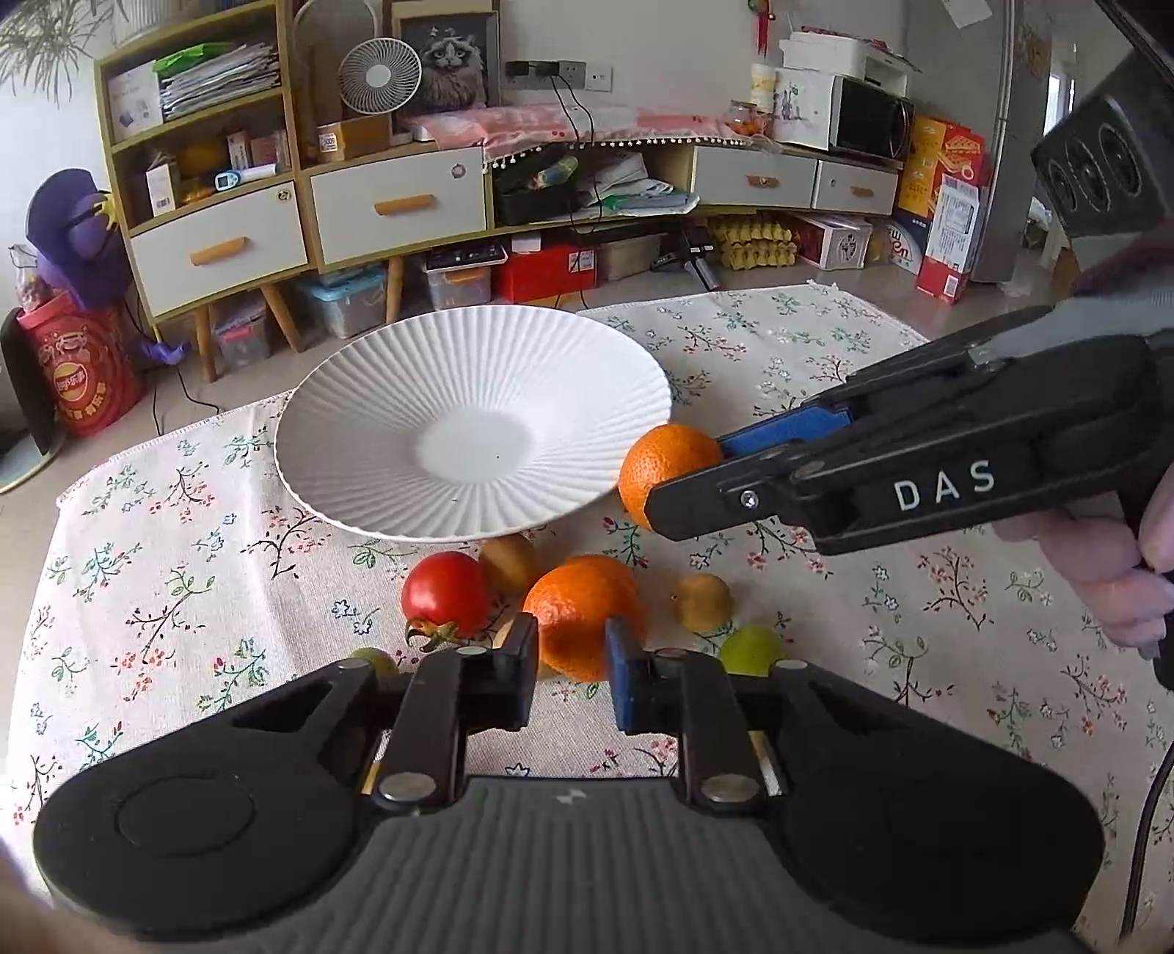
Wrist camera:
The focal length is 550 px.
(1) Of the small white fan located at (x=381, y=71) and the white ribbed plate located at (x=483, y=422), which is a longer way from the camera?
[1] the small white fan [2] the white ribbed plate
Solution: 1
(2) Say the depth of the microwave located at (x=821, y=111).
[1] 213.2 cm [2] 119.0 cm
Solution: 2
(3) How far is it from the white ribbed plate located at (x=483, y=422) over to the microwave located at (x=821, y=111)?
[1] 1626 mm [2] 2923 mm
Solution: 1
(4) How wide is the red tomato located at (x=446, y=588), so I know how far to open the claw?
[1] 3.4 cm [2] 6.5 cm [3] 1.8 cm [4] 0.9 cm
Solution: 1
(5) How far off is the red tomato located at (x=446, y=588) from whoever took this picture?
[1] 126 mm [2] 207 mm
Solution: 2
